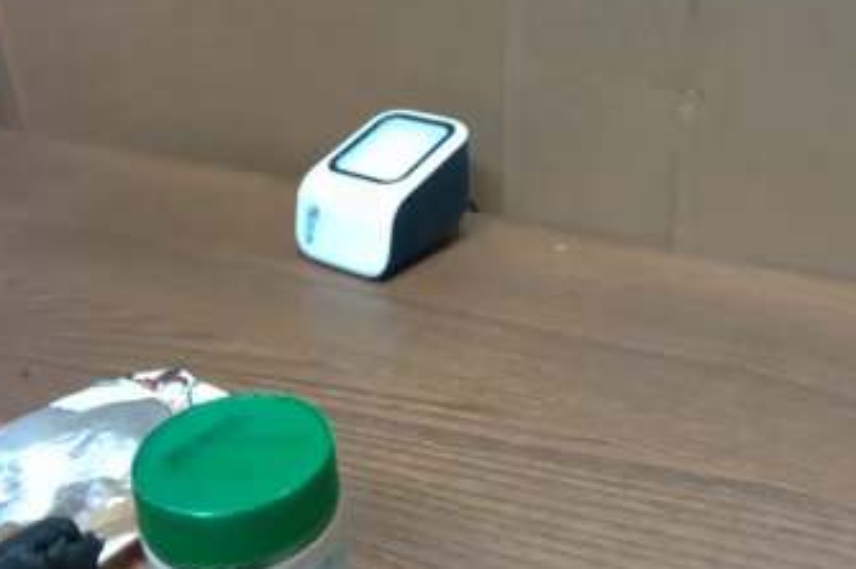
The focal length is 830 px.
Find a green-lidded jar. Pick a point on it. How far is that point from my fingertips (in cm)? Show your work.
Where the fingertips would meet: at (531, 565), depth ≈ 9.5 cm
Green-lidded jar: at (237, 480), depth ≈ 26.5 cm
Forward = object depth − fingertip depth = 26.5 − 9.5 = 17.0 cm
Right of the fingertips ≈ -9.4 cm
Down from the fingertips ≈ 3.6 cm
Total distance = √(forward² + right² + down²) = √(17.0² + (-9.4)² + 3.6²) = 19.8 cm
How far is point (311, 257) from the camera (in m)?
0.615
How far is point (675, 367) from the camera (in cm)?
48.8
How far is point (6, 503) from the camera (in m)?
0.321
